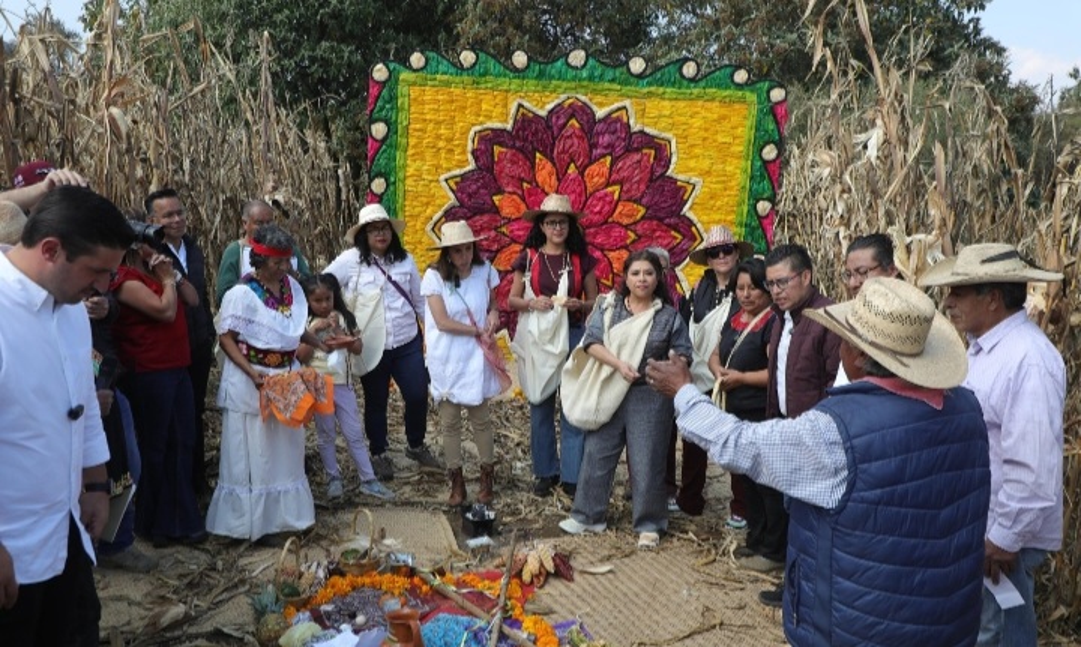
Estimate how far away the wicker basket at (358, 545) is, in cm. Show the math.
Edge pixels: (359, 507), (364, 573)
Real span: about 30.9 cm
Span in pixels = sqrt((364 - 359)^2 + (573 - 507)^2) = 66 px
Focal length: about 900 px
Distance from the camera = focal length * real span / span in pixels = 900 * 30.9 / 66 = 421.4 cm
